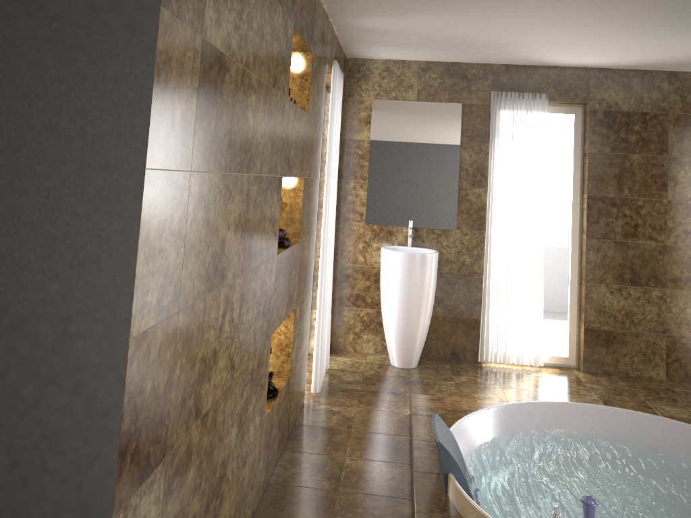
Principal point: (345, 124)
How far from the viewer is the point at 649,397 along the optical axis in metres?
4.21

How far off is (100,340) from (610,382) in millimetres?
4440

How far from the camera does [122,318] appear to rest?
4.02ft

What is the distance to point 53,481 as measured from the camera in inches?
47.4

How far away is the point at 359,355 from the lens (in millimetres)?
4782

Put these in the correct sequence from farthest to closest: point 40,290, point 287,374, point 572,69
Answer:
point 572,69
point 287,374
point 40,290

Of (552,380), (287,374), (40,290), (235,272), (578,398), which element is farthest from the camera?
(552,380)

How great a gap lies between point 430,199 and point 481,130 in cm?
73

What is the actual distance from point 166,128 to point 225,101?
1.45 ft

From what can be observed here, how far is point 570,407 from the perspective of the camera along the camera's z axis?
11.2 feet

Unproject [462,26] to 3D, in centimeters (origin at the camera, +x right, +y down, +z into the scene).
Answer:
(79, -66, 391)

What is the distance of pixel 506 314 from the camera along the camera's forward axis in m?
4.74

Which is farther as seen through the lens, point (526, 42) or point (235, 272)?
point (526, 42)

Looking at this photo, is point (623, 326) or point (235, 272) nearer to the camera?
point (235, 272)

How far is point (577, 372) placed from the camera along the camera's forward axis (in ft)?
15.4

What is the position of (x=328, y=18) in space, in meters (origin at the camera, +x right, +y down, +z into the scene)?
(-0.11, -0.71, 3.88)

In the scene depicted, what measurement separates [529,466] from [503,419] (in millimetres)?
399

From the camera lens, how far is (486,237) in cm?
483

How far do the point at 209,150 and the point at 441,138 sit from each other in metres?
3.54

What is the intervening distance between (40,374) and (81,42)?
716 millimetres

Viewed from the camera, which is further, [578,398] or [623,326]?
[623,326]

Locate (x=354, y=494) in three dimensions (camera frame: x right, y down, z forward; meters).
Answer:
(0.04, 1.69, 2.67)

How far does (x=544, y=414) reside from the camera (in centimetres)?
337
